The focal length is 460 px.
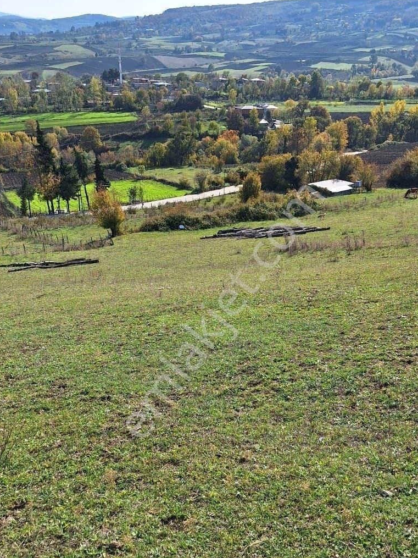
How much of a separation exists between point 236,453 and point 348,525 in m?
3.09

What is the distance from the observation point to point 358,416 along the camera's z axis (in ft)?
35.9

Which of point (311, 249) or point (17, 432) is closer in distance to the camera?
point (17, 432)

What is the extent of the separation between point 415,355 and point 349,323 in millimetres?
3315

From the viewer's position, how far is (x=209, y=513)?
28.0ft

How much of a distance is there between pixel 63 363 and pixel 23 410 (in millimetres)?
2910

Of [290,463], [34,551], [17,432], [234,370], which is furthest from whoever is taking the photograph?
[234,370]

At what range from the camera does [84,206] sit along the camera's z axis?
79729 mm

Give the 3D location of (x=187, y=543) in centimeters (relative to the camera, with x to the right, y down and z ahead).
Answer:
(-39, 469, 788)

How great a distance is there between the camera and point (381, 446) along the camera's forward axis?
9.80m

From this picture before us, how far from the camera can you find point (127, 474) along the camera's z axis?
990 centimetres

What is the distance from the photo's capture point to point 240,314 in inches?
750

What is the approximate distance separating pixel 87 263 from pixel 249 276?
1579 cm

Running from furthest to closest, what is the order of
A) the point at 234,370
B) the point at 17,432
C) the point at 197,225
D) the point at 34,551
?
the point at 197,225
the point at 234,370
the point at 17,432
the point at 34,551

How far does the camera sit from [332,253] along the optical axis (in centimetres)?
2912

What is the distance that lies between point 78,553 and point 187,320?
1156cm

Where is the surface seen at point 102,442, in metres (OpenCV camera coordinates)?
(-2.59, 4.00, 11.19)

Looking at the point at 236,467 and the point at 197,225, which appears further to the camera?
the point at 197,225

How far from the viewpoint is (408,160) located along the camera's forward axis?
6678 cm

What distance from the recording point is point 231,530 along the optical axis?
8.07m

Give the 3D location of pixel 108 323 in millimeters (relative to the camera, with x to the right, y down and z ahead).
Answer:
(-4167, 1899, 19555)

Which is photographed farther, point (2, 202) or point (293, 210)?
point (2, 202)

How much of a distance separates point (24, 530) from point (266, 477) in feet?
15.7
